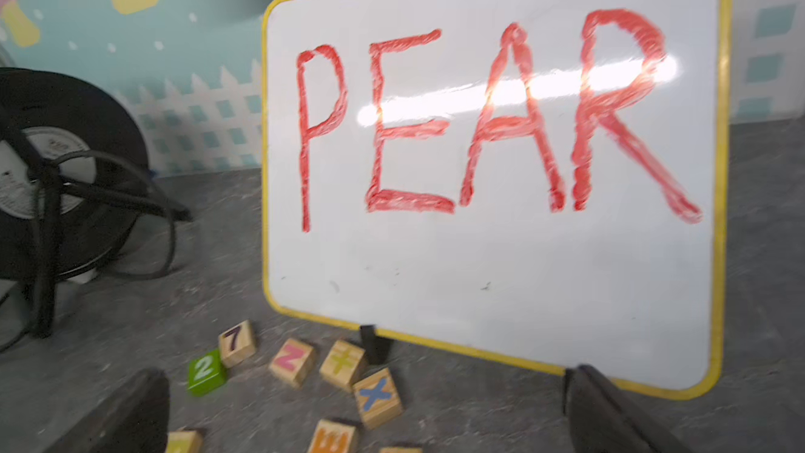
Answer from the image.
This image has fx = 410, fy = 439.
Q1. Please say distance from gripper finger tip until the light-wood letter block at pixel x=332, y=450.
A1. 0.241 meters

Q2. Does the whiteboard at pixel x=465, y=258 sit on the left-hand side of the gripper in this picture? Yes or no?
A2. no

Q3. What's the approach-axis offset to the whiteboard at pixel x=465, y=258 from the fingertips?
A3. 0.187 meters

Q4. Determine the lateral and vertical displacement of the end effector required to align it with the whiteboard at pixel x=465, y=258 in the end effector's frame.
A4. 0.072 meters right, 0.108 meters down

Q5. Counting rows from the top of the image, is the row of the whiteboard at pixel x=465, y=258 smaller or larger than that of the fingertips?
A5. smaller

